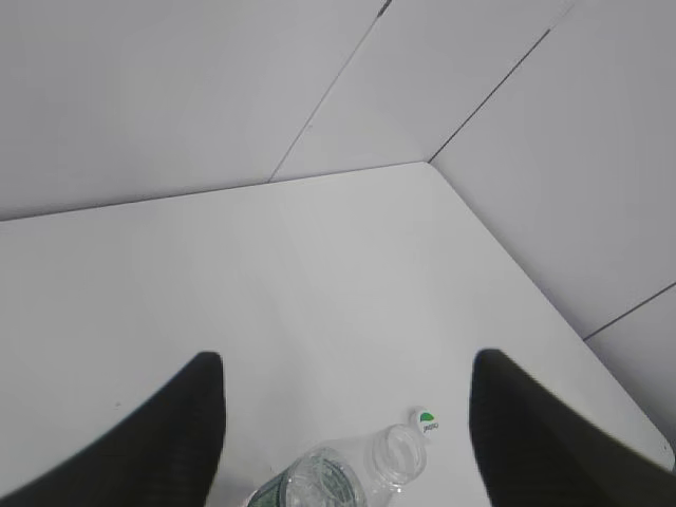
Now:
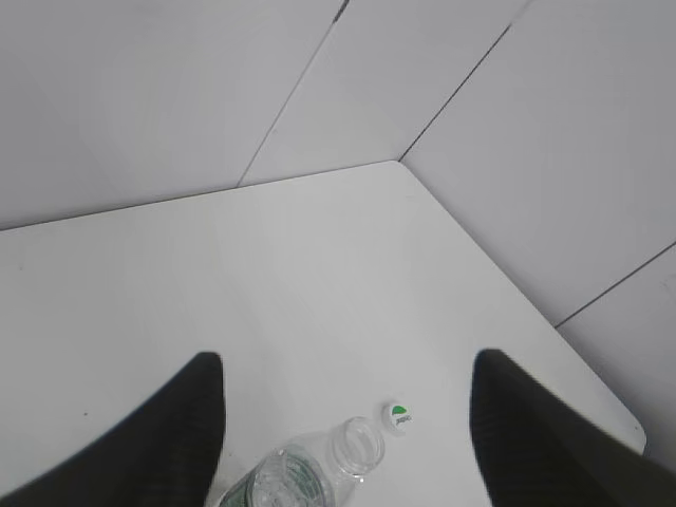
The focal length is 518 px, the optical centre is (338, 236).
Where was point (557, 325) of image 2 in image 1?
[585, 338]
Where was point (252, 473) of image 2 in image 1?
[284, 475]
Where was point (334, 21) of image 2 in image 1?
[377, 18]
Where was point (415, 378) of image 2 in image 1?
[441, 385]
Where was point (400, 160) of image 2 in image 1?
[430, 161]
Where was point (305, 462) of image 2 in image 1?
[339, 467]
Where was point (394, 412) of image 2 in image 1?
[422, 419]
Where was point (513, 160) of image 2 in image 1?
[547, 166]
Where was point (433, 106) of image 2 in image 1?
[467, 108]
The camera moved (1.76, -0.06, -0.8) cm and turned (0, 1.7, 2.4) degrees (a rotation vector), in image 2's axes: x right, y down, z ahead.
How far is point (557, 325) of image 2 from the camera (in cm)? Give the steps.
Same point in image 1: (585, 338)
Lens distortion: small
With the camera's turn undone = (585, 338) rotated by (0, -1.7, -2.4) degrees = (570, 327)
Shift in x = 570 - 557 = 13 px
Pixels from centre = 570 - 338 = 232 px
Depth = (focal length * move right - pixels from centre * move ahead) / shift = (518 * 1.76 - 232 * (-0.8)) / 13 = (911.68 - (-185.6)) / 13 = 1097.28 / 13 = 84.4 cm
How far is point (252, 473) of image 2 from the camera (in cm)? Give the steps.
Same point in image 1: (284, 475)
Lens distortion: small
With the camera's turn undone = (284, 475) rotated by (0, -1.7, -2.4) degrees = (279, 478)
Shift in x = 279 - 252 = 27 px
Pixels from centre = 279 - 338 = -59 px
Depth = (focal length * move right - pixels from centre * move ahead) / shift = (518 * 1.76 - (-59) * (-0.8)) / 27 = (911.68 - 47.2) / 27 = 864.48 / 27 = 32.0 cm
